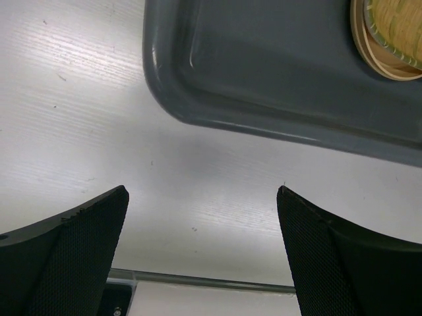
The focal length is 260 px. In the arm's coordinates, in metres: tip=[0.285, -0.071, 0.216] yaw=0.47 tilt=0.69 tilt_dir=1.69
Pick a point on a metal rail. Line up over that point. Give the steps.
Metal rail: at (198, 281)
Going straight down, the gripper lands at: (165, 136)
Error right in the image: about 0.044 m
Error up in the image: about -0.240 m
Image right, in the arm's axes = (cos(yaw), sin(yaw)) = (cos(0.47), sin(0.47)) = (0.892, 0.453)
Image up, in the arm's axes = (-sin(yaw), cos(yaw)) = (-0.453, 0.892)
Move = error right * image right + error up * image up = 0.044 * (0.892, 0.453) + (-0.240) * (-0.453, 0.892) = (0.148, -0.194) m
Goal = tip + move = (0.285, -0.071) + (0.148, -0.194) = (0.433, -0.265) m
Distance to move = sqrt(0.148^2 + (-0.194)^2) = 0.244 m
Already lined up (within 0.02 m)? 0.244 >= 0.02, so no
